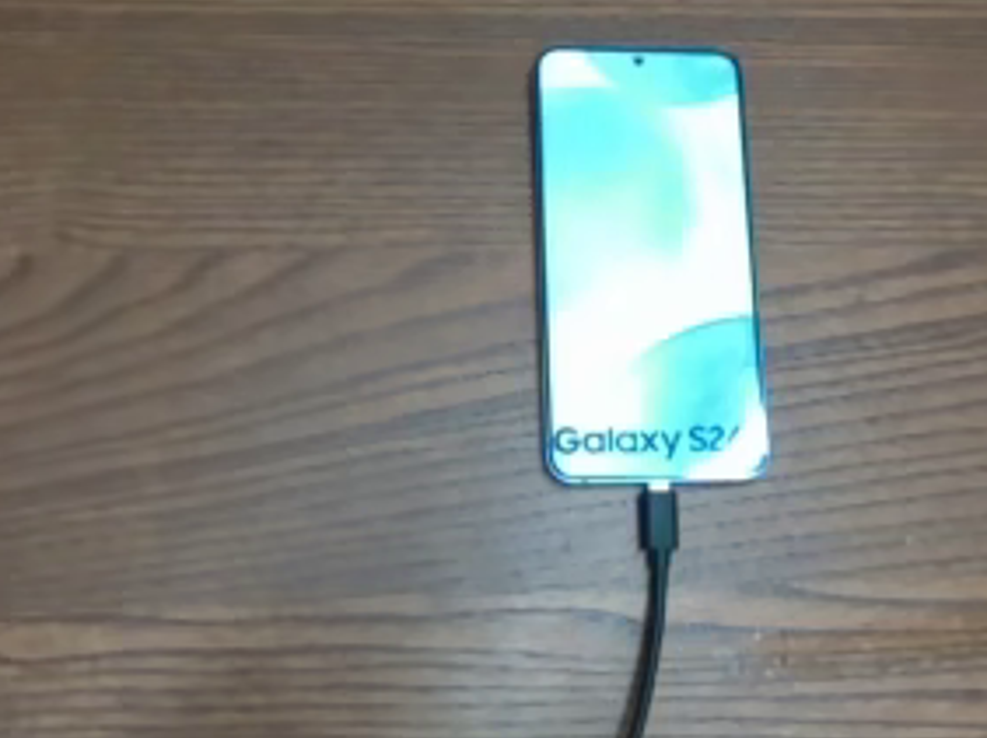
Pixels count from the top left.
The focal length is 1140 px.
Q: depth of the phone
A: Maybe 388 mm.
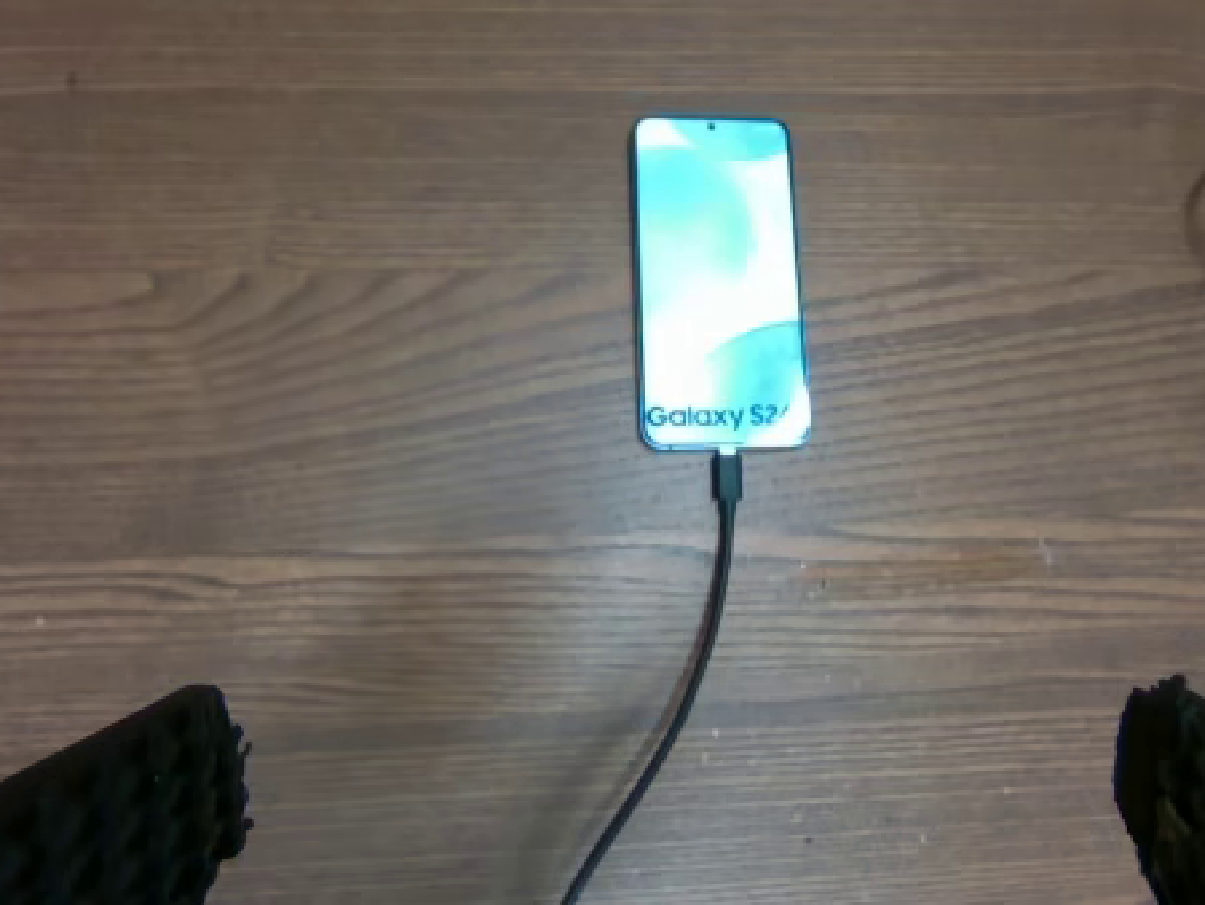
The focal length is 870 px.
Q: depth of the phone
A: Maybe 387 mm.
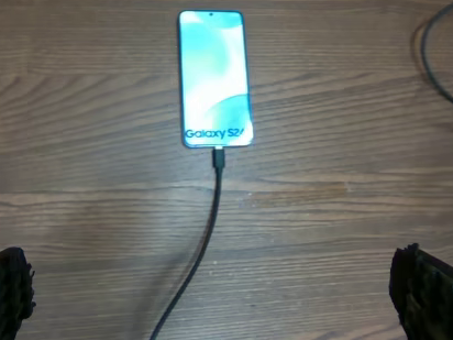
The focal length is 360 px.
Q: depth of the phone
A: Maybe 390 mm.
